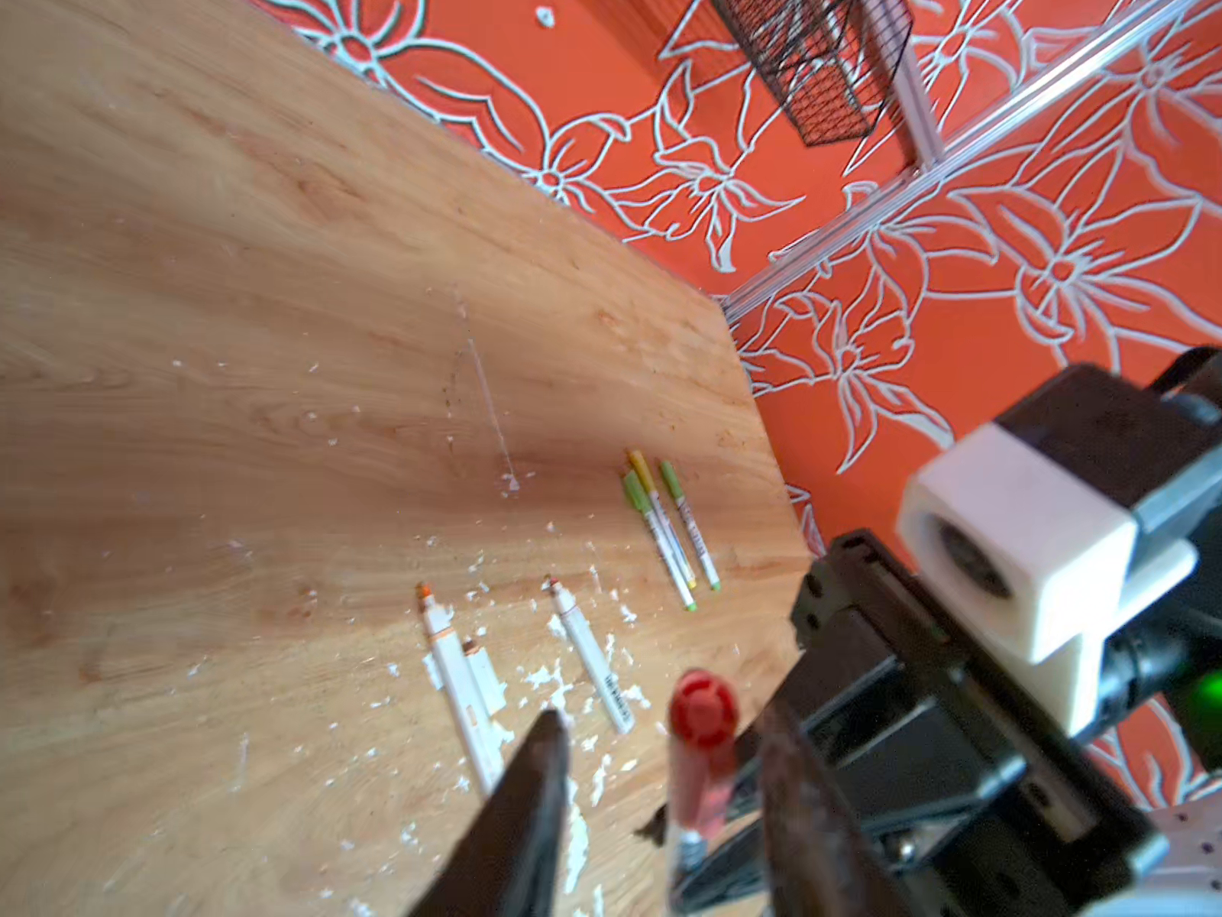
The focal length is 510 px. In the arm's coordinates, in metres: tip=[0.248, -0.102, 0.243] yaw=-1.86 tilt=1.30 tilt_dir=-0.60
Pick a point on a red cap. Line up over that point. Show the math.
Red cap: at (709, 714)
Where the gripper would land: (235, 835)
Error right in the image ≈ 0.004 m
Error up in the image ≈ 0.002 m
Image right, in the arm's axes = (cos(yaw), sin(yaw)) = (cos(-1.86), sin(-1.86)) = (-0.285, -0.958)
Image up, in the arm's axes = (-sin(yaw), cos(yaw)) = (0.958, -0.285)
Move = error right * image right + error up * image up = 0.004 * (-0.285, -0.958) + 0.002 * (0.958, -0.285) = (0.001, -0.004) m
Target = tip + move = (0.248, -0.102) + (0.001, -0.004) = (0.249, -0.106) m
Distance to move = sqrt(0.001^2 + (-0.004)^2) = 0.004 m
Lined up before the move (within 0.02 m)? 0.004 < 0.02, so yes
